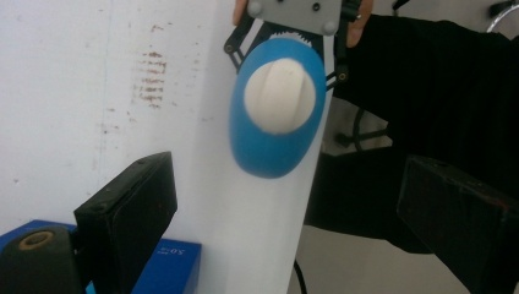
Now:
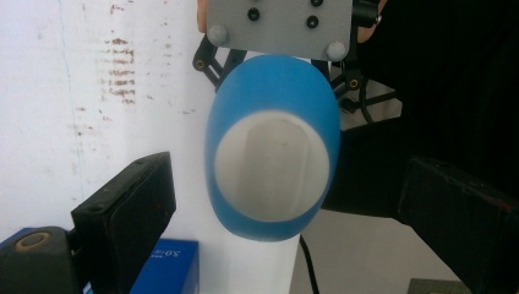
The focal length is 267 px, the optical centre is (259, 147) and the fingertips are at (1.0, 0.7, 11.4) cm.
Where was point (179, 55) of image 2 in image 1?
[205, 70]
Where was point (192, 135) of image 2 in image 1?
[208, 140]
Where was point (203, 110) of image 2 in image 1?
[220, 118]
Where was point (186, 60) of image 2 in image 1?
[210, 74]
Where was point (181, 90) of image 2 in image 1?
[202, 99]
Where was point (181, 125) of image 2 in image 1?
[199, 131]
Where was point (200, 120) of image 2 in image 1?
[216, 127]
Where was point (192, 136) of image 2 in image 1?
[207, 141]
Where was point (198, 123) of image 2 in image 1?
[215, 129]
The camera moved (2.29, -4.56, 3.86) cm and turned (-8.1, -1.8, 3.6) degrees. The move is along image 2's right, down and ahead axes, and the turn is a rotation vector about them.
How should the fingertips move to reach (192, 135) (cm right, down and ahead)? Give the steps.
Same point in image 1: (208, 140)
Lens distortion: small
Corrected for the turn = (208, 140) rotated by (8.1, 1.8, -3.6) degrees = (215, 105)
Shift in y = 105 - 135 = -30 px
Pixels from centre = 105 - 147 = -42 px
Depth = (focal length · move down - pixels from centre · move ahead) / shift = (267 · (-4.56) - (-42) · 3.86) / (-30) = (-1217.52 - (-162.12)) / (-30) = -1055.4 / (-30) = 35.2 cm
Right of the camera = (x - centre x) · depth / focal length = (192 - 259) · 35.2 / 267 = -8.8 cm
Down from the camera = (y - centre y) · depth / focal length = (135 - 147) · 35.2 / 267 = -1.6 cm
Offset = (right, down, depth) - fingertips = (-8.8, -1.6, 35.2) - (1.0, 0.7, 11.4) = (-9.8, -2.3, 23.8) cm
Between the fingers? no
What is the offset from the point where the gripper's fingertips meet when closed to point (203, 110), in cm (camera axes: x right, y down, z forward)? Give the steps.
Same point in image 1: (220, 118)
Lens distortion: small
Corrected for the turn = (220, 118) rotated by (8.1, 1.8, -3.6) degrees = (225, 82)
Shift in y = 82 - 110 = -28 px
Pixels from centre = 82 - 147 = -65 px
Depth = (focal length · move down - pixels from centre · move ahead) / shift = (267 · (-4.56) - (-65) · 3.86) / (-28) = (-1217.52 - (-250.9)) / (-28) = -966.62 / (-28) = 34.5 cm
Right of the camera = (x - centre x) · depth / focal length = (203 - 259) · 34.5 / 267 = -7.2 cm
Down from the camera = (y - centre y) · depth / focal length = (110 - 147) · 34.5 / 267 = -4.8 cm
Offset = (right, down, depth) - fingertips = (-7.2, -4.8, 34.5) - (1.0, 0.7, 11.4) = (-8.2, -5.5, 23.1) cm
Between the fingers? no
